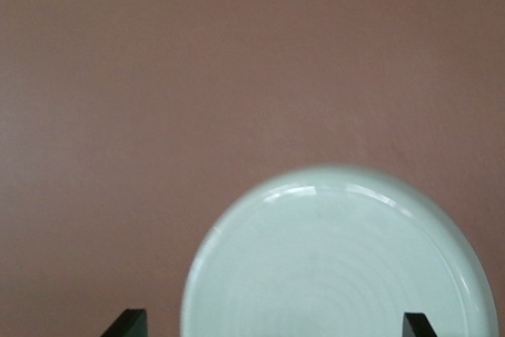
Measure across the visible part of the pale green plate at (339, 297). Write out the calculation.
Actual size ≈ 16.9 cm
Edges: (184, 292), (491, 292)
Size in the image = 491 - 184 = 307 px
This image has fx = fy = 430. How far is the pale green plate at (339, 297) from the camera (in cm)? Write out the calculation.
Depth = focal length × actual size / size in the image = 430 × 16.9 / 307 = 23.7 cm
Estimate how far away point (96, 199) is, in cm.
31.0
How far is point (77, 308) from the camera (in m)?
0.295
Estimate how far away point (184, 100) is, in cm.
30.4
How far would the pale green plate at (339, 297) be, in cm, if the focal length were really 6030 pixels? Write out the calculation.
Depth = focal length × actual size / size in the image = 6030 × 16.9 / 307 = 331.9 cm
